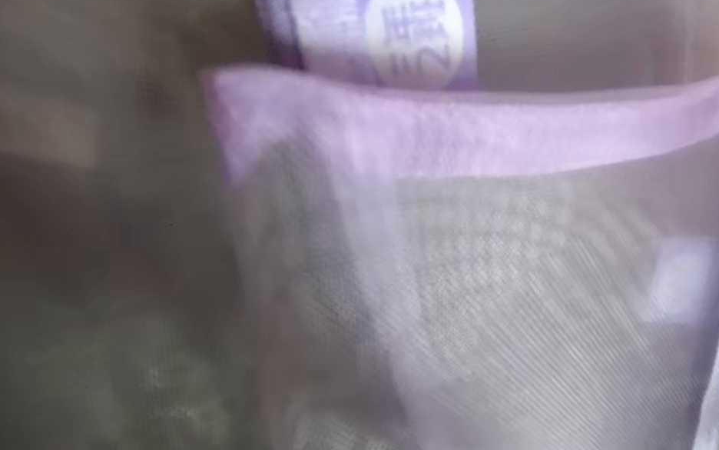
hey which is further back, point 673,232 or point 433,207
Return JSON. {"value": "point 673,232"}
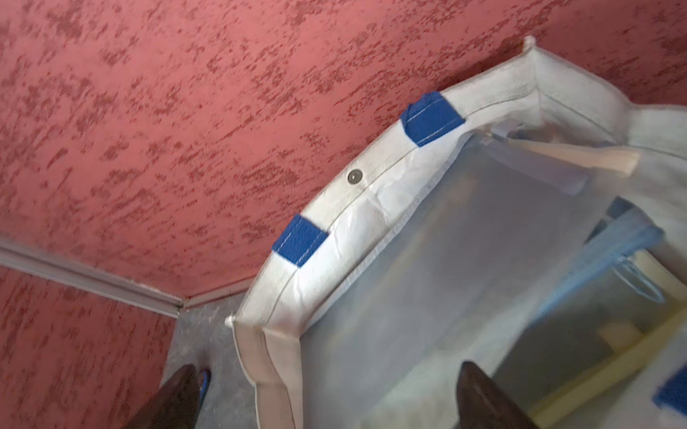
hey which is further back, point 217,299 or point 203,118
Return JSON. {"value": "point 217,299"}
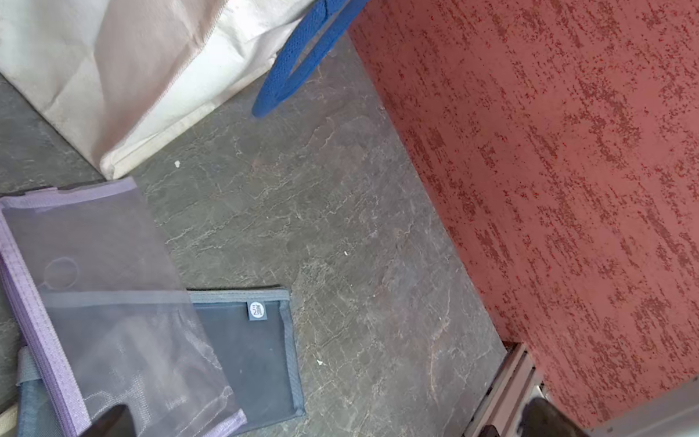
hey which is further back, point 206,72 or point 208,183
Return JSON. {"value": "point 208,183"}
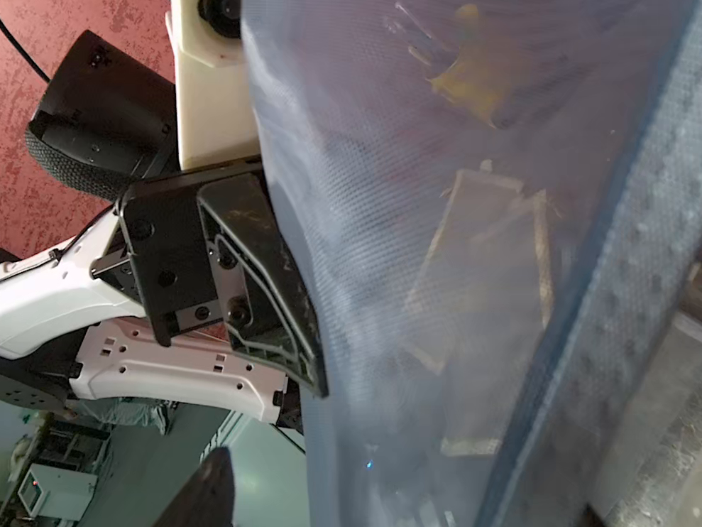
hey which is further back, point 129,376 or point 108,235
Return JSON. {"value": "point 129,376"}
